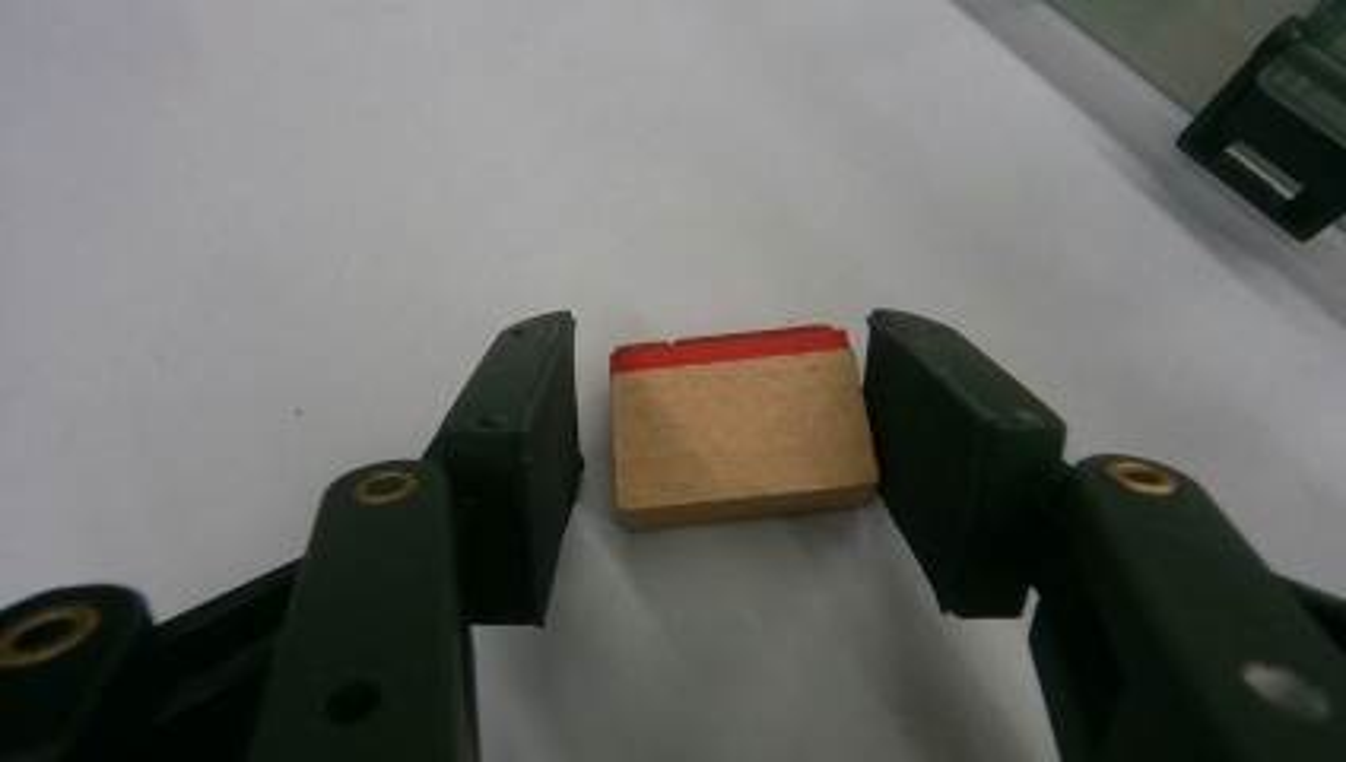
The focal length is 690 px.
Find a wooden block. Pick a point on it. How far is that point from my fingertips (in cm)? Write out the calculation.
Where the fingertips would meet: at (726, 421), depth ≈ 11.2 cm
Wooden block: at (738, 433), depth ≈ 8.6 cm
Forward = object depth - fingertip depth = 8.6 - 11.2 = -2.6 cm
Right of the fingertips ≈ -0.1 cm
Down from the fingertips ≈ 0.0 cm
Distance = sqrt(forward^2 + right^2 + down^2) = sqrt((-2.6)^2 + (-0.1)^2 + 0.0^2) = 2.6 cm
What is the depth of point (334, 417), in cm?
11.5
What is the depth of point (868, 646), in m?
0.10
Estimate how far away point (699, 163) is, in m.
0.13
